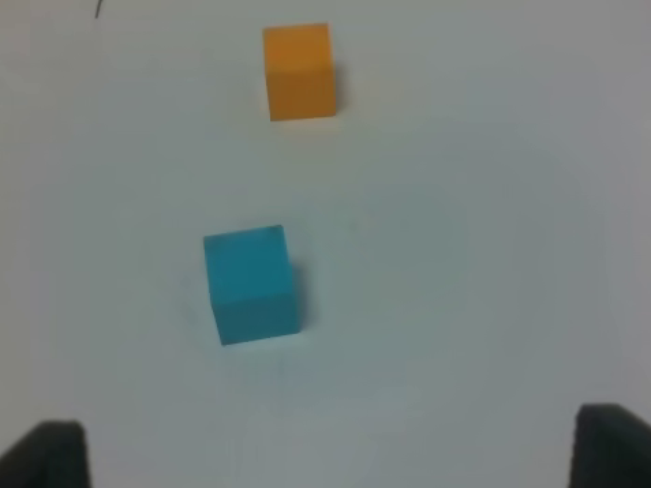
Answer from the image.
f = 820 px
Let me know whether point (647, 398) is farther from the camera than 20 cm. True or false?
True.

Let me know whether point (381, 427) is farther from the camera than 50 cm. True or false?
False.

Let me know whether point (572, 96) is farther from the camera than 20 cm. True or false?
True.

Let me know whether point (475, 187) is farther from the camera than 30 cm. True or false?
True.

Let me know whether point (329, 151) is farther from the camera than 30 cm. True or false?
True.

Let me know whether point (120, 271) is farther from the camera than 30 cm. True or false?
True.

